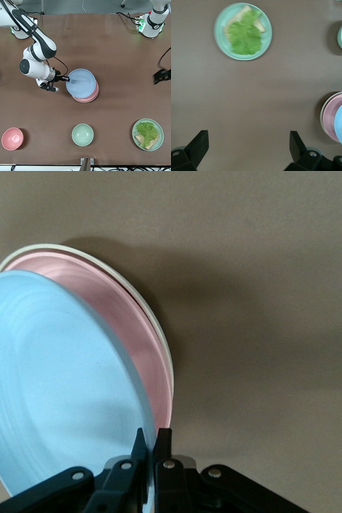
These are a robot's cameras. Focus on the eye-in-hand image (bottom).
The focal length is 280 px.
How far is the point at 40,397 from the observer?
0.760ft

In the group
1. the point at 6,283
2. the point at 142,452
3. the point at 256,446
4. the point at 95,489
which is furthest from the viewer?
the point at 256,446

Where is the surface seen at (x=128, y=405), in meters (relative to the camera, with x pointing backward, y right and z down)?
(-0.191, -0.029, 0.044)

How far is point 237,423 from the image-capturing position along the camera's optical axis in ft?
0.720

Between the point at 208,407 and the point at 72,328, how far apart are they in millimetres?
120

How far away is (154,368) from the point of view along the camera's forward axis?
20.1 cm

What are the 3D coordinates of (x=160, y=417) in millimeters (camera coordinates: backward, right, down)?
(-198, -7, 54)

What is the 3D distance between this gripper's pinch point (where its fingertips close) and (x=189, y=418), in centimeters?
7.3

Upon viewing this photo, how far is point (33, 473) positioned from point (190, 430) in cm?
13.9

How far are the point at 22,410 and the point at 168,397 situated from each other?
0.134 meters

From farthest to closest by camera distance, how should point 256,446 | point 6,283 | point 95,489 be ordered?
1. point 256,446
2. point 6,283
3. point 95,489

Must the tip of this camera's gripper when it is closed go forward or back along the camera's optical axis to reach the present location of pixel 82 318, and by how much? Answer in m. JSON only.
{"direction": "forward", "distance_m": 0.024}

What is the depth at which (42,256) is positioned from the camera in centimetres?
21.7

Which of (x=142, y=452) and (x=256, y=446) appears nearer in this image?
(x=142, y=452)

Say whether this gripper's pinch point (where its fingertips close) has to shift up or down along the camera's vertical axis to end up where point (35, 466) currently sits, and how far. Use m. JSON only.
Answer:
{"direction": "down", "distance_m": 0.047}

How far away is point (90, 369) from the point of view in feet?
0.655

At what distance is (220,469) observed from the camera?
10.9cm

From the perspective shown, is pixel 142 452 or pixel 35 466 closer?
pixel 142 452

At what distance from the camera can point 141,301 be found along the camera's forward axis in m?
0.200

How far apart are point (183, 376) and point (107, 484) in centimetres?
12.2

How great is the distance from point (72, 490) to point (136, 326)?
0.391 ft

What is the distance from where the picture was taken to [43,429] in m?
0.238

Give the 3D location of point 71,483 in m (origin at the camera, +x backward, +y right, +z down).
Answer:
(-0.104, -0.038, 0.054)

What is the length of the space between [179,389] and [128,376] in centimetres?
9.2

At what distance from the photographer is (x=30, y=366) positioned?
227 millimetres

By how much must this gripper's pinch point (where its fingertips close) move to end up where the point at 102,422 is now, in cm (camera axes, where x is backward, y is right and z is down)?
(-4.5, -4.2, 0.1)

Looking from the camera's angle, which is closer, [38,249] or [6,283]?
[6,283]
